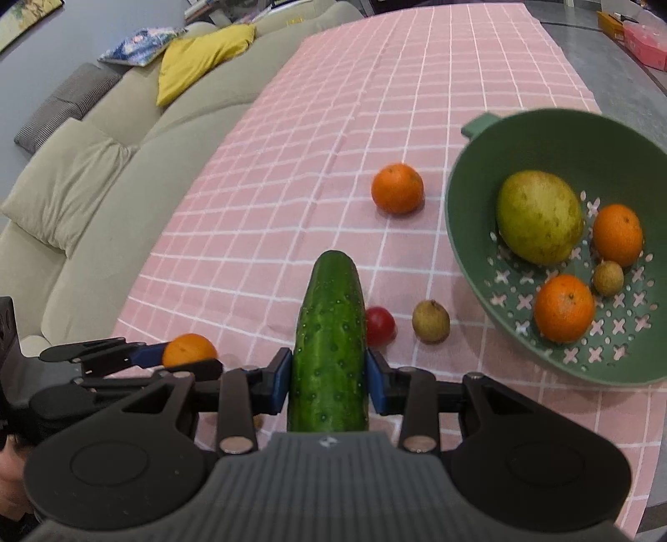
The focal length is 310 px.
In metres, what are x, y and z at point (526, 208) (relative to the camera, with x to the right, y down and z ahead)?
(0.125, -0.046, 0.167)

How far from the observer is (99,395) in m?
0.135

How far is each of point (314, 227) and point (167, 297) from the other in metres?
0.216

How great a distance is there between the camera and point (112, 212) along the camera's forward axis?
64.0 cm

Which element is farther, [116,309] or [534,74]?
[116,309]

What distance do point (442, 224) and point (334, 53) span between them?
0.570 meters

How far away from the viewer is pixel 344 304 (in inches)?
5.73

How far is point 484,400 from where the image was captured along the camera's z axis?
7.4cm

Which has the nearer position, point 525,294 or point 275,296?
point 525,294

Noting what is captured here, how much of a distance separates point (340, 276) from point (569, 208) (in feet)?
0.503

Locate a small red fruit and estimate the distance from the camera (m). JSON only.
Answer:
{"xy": [379, 325], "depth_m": 0.213}

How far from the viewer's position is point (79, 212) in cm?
69.7

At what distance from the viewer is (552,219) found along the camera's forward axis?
0.155m

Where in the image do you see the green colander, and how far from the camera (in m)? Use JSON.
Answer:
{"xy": [480, 250], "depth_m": 0.202}

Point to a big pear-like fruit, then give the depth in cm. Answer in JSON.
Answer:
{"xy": [538, 217], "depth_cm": 16.1}

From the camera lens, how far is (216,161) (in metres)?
0.505

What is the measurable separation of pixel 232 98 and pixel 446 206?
0.756m

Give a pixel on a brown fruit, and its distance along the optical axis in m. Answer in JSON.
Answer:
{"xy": [432, 321], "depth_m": 0.197}

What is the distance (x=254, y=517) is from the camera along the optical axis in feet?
0.117

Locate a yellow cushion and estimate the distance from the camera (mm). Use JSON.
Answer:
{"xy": [204, 58], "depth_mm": 942}

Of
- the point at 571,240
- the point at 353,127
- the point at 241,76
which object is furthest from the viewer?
the point at 241,76

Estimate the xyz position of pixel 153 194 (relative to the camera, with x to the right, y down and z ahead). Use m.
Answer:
(-0.367, -0.181, 0.568)

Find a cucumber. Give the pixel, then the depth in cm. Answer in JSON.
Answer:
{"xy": [329, 338], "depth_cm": 12.9}
